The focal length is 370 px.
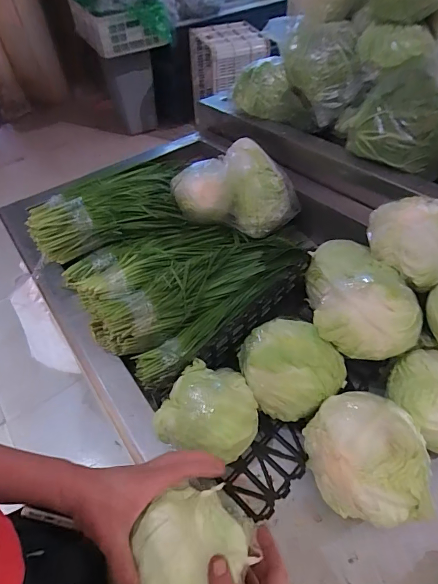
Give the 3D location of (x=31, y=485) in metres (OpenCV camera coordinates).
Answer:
(-0.178, 0.183, 0.353)

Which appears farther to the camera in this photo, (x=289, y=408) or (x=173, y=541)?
(x=289, y=408)

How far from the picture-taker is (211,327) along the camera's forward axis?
2.025 feet

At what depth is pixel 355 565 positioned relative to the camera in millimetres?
474

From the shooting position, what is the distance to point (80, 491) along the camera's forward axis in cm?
36.4

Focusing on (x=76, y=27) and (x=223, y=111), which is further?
(x=76, y=27)

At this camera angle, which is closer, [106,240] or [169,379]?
[169,379]

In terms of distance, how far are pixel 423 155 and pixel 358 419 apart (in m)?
0.467

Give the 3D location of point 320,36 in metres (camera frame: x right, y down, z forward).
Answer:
(0.207, -0.521, 0.760)

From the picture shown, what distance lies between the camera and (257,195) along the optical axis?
75.6cm

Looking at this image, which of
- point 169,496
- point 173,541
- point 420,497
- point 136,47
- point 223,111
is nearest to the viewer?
point 173,541

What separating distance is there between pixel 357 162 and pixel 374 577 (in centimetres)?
68.6

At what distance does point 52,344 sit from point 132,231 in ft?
1.819

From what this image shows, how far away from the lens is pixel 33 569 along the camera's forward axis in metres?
0.322

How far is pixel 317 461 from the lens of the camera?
1.551ft

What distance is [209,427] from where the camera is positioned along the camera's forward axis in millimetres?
467

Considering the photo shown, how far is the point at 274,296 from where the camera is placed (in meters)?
0.634

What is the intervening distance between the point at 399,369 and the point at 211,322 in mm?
295

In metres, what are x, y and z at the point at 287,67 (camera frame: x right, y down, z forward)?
(0.153, -0.501, 0.831)

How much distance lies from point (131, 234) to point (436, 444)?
1.981 ft

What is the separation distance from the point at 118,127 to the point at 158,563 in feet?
8.768

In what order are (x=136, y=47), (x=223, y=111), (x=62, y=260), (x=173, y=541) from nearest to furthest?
1. (x=173, y=541)
2. (x=62, y=260)
3. (x=223, y=111)
4. (x=136, y=47)

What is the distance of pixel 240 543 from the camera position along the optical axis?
14.18 inches
